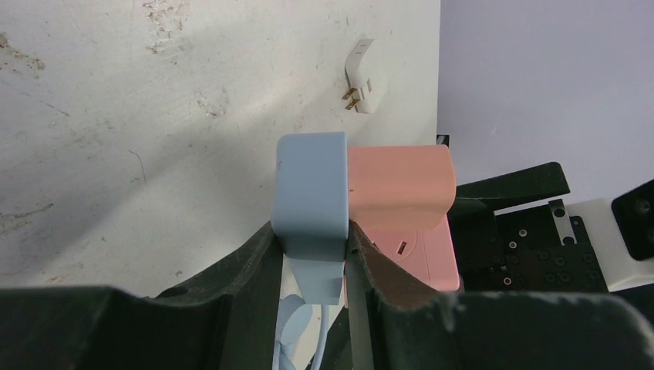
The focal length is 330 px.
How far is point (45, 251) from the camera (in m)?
0.137
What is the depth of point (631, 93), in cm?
54.7
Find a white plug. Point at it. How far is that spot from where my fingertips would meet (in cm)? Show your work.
Where the fingertips would meet: at (313, 227), depth ≈ 14.9 cm
White plug: at (364, 71), depth ≈ 32.4 cm
Ahead = object depth - fingertip depth = 32.4 - 14.9 = 17.5 cm
Right of the fingertips ≈ 4.3 cm
Down from the fingertips ≈ -13.2 cm
Straight-line distance = √(ahead² + right² + down²) = √(17.5² + 4.3² + (-13.2)²) = 22.3 cm
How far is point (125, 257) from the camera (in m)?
0.168
